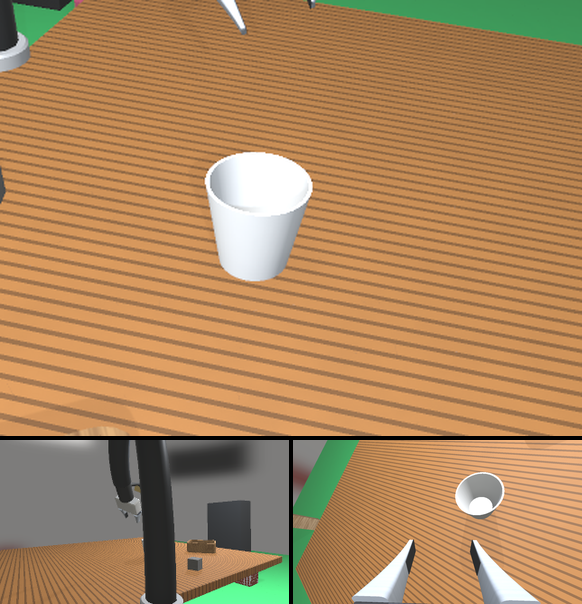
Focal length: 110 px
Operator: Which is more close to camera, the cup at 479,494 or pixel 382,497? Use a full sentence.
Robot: Between the cup at 479,494 and pixel 382,497, the lens is nearest to the cup at 479,494.
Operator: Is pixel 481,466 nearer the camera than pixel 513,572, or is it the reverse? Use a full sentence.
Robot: In this photo, of pixel 481,466 and pixel 513,572, the one closer to the camera is pixel 513,572.
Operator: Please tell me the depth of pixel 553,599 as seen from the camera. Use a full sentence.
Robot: Measured from the camera, pixel 553,599 is 20.4 cm away.
